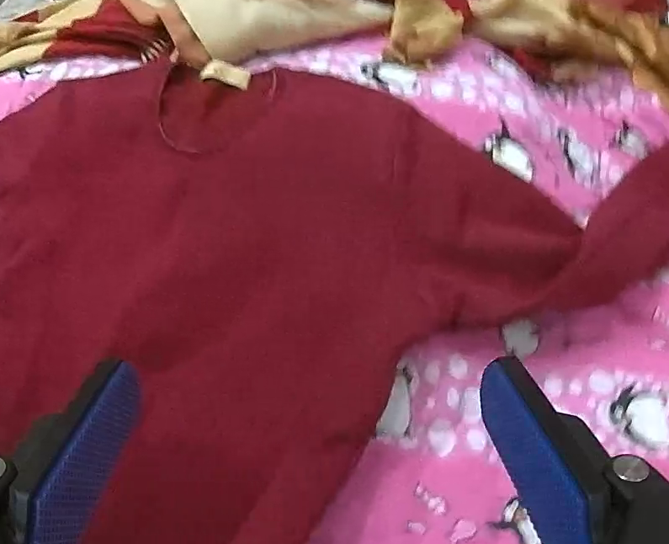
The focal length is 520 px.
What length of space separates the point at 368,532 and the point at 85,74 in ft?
1.529

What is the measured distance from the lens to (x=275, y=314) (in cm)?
31.6

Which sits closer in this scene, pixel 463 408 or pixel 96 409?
pixel 96 409

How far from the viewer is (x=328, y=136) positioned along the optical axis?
365 mm

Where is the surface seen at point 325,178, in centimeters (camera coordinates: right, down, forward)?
(-0.6, -6.4, 35.2)

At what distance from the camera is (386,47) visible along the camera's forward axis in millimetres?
430

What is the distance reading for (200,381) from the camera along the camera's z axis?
0.985 ft

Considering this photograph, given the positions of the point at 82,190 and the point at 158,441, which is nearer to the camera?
the point at 158,441

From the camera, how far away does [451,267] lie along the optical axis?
0.326 metres

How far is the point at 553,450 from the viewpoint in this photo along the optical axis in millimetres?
82

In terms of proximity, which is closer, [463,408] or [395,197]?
[463,408]

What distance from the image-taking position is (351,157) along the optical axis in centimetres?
35.7

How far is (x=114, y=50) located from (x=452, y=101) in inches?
13.06

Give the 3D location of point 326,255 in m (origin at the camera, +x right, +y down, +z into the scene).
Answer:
(-0.005, -0.010, 0.328)

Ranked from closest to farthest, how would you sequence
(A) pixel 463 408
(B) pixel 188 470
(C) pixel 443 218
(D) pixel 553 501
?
(D) pixel 553 501, (B) pixel 188 470, (A) pixel 463 408, (C) pixel 443 218

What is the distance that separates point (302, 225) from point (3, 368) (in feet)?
0.769

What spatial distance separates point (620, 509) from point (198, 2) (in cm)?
48.1

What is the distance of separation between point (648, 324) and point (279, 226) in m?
0.273

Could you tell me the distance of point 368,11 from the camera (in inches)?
17.56

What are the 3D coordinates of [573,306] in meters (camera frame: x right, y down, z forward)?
(0.149, 0.024, 0.299)

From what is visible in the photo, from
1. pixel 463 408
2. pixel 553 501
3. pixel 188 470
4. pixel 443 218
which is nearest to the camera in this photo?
pixel 553 501

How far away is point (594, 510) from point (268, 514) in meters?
0.222

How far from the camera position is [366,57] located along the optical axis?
0.436m
